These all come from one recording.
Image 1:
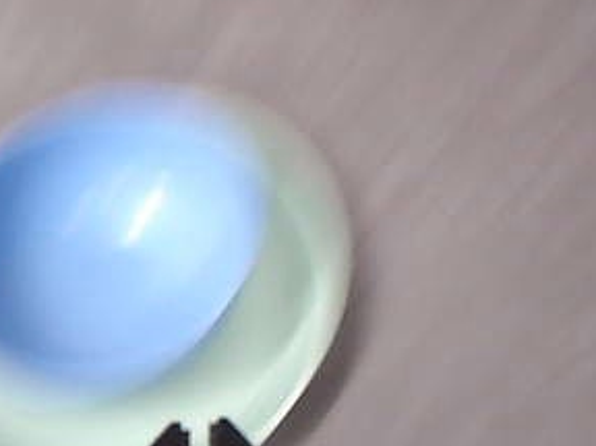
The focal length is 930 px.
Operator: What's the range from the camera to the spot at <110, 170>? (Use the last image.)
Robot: 42 cm
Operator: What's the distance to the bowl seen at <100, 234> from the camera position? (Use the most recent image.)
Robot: 43 cm
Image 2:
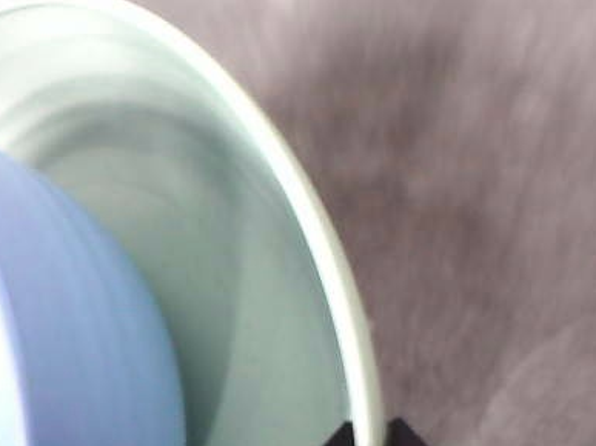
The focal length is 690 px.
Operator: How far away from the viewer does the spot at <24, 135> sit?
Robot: 18 cm
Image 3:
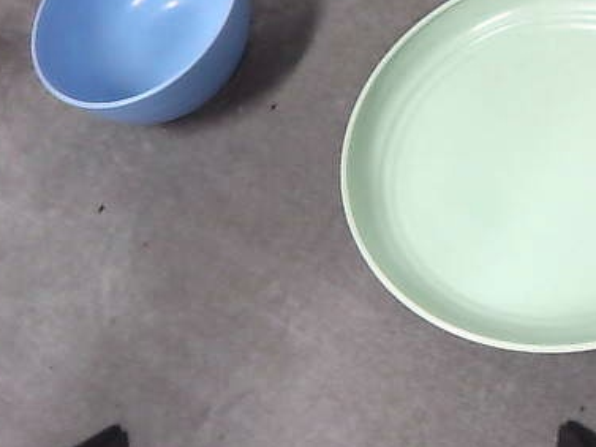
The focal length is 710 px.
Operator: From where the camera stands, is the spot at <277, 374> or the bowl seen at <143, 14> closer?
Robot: the spot at <277, 374>
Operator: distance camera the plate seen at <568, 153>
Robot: 34 cm
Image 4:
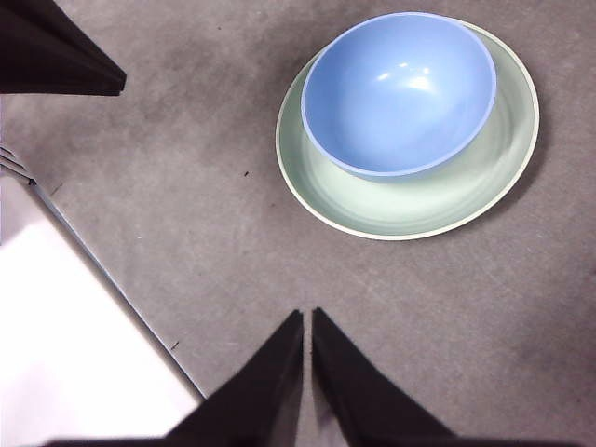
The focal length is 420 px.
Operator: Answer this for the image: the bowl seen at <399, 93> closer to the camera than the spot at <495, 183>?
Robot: no
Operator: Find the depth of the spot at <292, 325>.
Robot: 11 cm
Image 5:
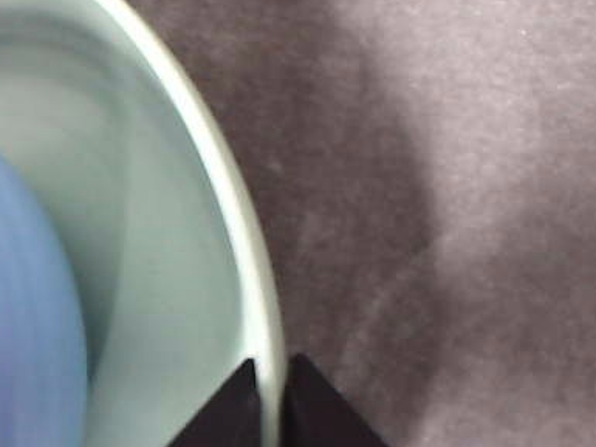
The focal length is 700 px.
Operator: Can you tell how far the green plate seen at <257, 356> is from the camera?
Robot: 11 cm
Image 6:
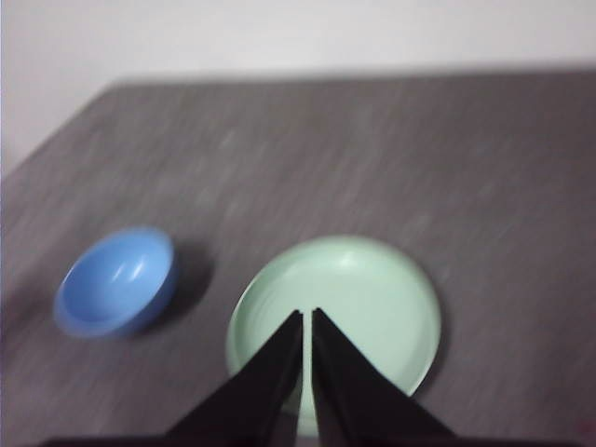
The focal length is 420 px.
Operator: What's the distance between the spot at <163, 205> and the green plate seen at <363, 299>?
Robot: 34 cm
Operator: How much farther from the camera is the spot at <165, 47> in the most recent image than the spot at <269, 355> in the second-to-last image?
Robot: 72 cm
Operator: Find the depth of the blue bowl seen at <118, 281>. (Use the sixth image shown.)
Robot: 52 cm
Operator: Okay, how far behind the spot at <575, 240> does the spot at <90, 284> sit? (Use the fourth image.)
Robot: 9 cm
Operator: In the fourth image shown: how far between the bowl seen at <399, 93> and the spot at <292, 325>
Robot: 29 cm
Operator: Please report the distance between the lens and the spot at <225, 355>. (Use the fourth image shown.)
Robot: 33 cm
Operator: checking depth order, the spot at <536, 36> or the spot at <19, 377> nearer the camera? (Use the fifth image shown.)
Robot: the spot at <19, 377>
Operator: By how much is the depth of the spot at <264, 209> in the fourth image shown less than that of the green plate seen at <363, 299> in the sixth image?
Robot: 7 cm
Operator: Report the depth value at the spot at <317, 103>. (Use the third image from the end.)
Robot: 33 cm
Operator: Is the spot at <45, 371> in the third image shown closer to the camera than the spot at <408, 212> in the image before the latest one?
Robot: no
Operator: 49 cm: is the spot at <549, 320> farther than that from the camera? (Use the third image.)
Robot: no
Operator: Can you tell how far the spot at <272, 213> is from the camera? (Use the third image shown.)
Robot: 40 cm
